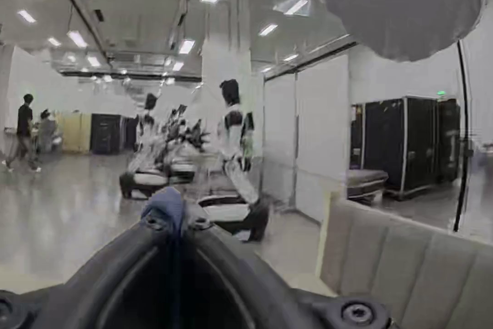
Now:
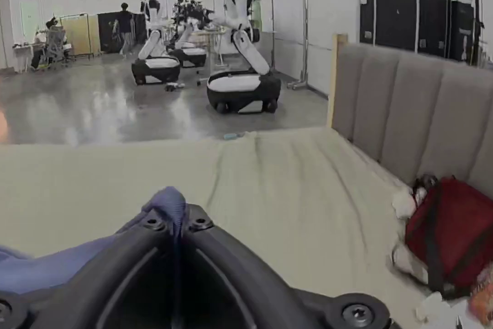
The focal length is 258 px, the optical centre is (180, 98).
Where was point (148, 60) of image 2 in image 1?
[136, 174]
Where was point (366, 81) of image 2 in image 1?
[355, 241]
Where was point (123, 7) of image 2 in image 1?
[118, 111]
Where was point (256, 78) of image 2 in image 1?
[245, 207]
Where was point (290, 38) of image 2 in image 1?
[280, 161]
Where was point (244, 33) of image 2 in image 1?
[236, 163]
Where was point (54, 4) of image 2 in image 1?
[50, 95]
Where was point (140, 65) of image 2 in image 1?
[128, 178]
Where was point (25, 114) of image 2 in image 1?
[4, 201]
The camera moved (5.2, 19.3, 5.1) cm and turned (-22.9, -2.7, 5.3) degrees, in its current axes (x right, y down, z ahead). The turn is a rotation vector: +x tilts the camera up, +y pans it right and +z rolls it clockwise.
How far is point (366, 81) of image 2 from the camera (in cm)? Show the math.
Same point in image 1: (355, 241)
Lens distortion: too large to triangulate
Depth: about 69.5 cm
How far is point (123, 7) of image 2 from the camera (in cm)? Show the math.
Same point in image 1: (118, 111)
Lens distortion: too large to triangulate
Depth: about 734.6 cm
